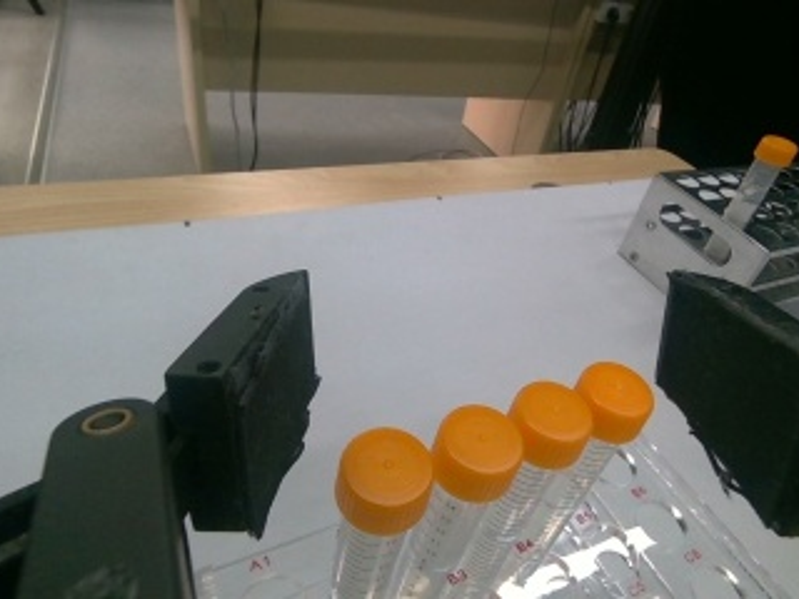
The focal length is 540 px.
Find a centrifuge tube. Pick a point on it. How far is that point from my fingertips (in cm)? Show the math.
Where the fingertips would meet: at (479, 309), depth ≈ 11.2 cm
Centrifuge tube: at (385, 460), depth ≈ 11.7 cm
Ahead = object depth - fingertip depth = 11.7 - 11.2 = 0.5 cm
Right of the fingertips ≈ -2.0 cm
Down from the fingertips ≈ 3.3 cm
Total distance = sqrt(ahead^2 + right^2 + down^2) = sqrt(0.5^2 + (-2.0)^2 + 3.3^2) = 3.9 cm
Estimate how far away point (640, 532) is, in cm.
25.3
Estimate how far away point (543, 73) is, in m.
1.72
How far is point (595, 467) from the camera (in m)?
0.16
